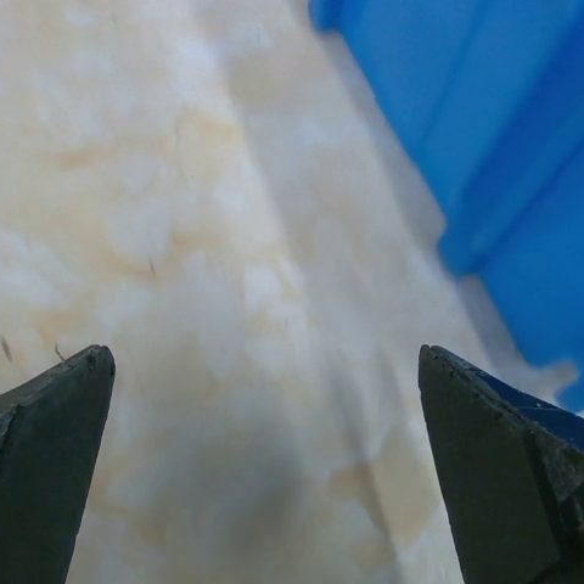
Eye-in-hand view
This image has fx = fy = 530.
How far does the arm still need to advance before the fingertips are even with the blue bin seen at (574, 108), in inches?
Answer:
~1.3 inches
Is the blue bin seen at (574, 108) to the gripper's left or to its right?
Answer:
right
